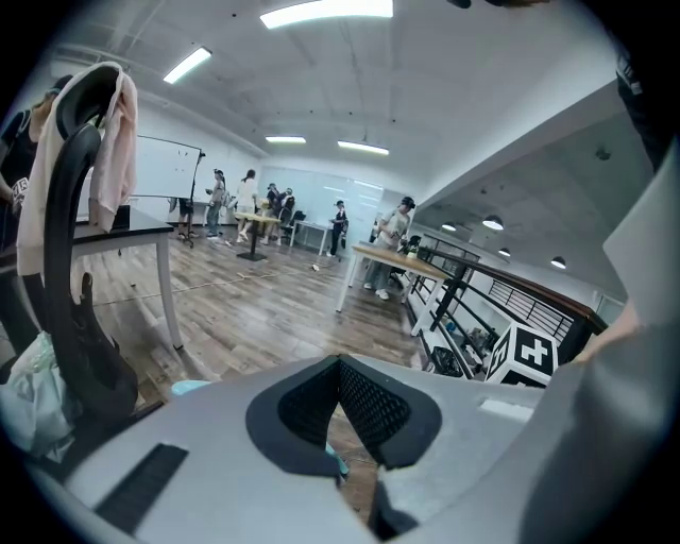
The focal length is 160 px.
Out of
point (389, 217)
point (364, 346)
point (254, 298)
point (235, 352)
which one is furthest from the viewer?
point (389, 217)

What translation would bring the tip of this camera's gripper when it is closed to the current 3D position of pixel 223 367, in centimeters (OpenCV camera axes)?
(-70.9, 51.8, 65.8)

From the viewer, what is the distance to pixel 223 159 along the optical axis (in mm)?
3679

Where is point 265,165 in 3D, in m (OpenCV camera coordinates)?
(-2.713, -3.975, 4.926)

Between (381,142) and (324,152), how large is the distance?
1.81m

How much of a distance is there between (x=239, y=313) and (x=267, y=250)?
7.715 ft

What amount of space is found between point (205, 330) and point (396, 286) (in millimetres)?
3370

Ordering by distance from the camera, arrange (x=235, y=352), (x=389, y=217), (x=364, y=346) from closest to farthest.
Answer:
(x=235, y=352)
(x=364, y=346)
(x=389, y=217)

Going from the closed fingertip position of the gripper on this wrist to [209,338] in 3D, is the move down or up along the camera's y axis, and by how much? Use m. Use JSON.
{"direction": "down", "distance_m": 0.409}

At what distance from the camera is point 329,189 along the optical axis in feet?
15.33

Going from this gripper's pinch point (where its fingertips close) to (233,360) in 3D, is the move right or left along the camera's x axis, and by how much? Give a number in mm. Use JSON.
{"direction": "left", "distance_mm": 680}

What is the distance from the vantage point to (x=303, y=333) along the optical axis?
1306 millimetres

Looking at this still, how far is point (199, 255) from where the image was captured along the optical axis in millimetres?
2070

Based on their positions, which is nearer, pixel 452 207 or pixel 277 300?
pixel 277 300

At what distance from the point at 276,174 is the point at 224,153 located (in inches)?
73.65

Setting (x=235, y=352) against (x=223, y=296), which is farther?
(x=223, y=296)

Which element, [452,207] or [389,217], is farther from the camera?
[452,207]

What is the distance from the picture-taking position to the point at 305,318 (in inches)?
59.62

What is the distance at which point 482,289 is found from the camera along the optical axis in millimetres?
6246

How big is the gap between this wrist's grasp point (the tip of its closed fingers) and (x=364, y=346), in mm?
1396

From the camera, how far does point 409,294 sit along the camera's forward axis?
276.0cm

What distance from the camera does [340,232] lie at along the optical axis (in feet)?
14.86

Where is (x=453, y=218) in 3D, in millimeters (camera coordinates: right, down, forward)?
(4542, -2196, 5426)

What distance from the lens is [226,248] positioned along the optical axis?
9.029ft

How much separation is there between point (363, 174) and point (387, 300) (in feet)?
12.63

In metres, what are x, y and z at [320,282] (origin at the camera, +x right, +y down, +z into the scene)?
(-0.293, 0.138, 2.484)

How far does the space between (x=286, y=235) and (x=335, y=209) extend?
5.687ft
